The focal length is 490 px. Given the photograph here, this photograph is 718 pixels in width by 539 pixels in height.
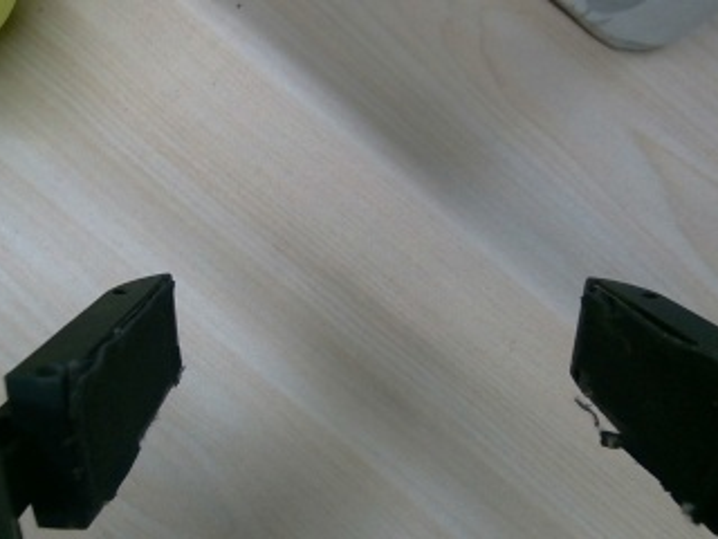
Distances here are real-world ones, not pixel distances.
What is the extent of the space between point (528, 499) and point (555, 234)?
0.302ft

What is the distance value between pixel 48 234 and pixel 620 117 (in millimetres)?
205

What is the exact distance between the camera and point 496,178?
6.84 inches

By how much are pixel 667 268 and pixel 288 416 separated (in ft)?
0.467

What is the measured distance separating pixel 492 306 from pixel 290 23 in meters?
0.122

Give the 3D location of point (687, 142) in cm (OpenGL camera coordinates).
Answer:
(11.7, 4.5, -17.9)

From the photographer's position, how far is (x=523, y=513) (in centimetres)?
17.0

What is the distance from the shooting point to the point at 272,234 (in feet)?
0.548

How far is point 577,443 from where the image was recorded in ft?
0.567

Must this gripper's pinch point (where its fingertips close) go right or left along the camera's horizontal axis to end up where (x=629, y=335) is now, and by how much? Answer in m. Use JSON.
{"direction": "right", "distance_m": 0.042}

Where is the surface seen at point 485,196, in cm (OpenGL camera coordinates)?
(4.4, 2.6, -17.3)

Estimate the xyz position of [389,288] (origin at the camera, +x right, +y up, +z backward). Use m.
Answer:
(0.010, -0.007, -0.169)

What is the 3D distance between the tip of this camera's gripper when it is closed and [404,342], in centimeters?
6.1

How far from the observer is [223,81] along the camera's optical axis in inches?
6.60

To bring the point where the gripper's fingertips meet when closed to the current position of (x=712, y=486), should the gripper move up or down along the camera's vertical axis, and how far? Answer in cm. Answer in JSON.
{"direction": "down", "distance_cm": 2.3}

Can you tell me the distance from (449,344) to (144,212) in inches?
4.52

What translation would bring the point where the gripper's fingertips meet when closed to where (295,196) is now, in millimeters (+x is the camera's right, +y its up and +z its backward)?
(-25, 32, -55)

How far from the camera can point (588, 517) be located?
0.566 feet

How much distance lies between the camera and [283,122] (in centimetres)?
16.9

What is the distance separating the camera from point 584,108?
6.97 inches

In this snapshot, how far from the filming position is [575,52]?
177 mm

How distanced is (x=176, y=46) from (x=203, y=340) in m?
0.103
